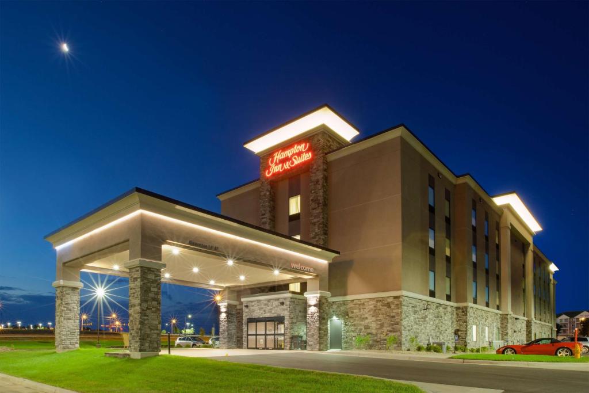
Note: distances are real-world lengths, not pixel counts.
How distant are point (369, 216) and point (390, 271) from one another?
477cm

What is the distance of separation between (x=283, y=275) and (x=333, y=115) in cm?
1447

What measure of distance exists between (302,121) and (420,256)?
15051 mm

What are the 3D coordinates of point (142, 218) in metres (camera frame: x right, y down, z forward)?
(-7.39, 1.09, 22.52)

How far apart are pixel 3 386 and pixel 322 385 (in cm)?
1126

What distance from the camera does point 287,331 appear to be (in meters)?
34.1

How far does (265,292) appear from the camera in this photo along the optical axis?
4059 cm

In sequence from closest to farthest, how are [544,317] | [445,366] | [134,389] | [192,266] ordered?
[134,389]
[445,366]
[192,266]
[544,317]

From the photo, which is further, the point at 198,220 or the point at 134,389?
the point at 198,220

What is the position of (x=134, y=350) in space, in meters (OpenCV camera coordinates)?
(-7.32, 7.04, 21.16)

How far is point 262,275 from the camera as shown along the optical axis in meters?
35.3

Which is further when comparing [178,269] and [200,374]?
[178,269]

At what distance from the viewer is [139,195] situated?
22094mm

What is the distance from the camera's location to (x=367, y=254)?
119ft

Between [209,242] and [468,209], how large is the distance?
28.6m

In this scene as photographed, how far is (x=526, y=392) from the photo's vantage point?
13.2 m

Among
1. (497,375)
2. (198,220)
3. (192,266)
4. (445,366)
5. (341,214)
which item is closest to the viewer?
(497,375)

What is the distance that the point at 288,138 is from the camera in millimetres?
42938

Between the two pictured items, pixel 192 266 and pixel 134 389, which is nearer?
pixel 134 389

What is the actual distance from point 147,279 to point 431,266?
24.9 m

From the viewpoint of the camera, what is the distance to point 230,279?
123 feet

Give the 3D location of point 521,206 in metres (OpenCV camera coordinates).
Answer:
(28.68, 1.31, 58.41)

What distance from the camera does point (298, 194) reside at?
42438 mm
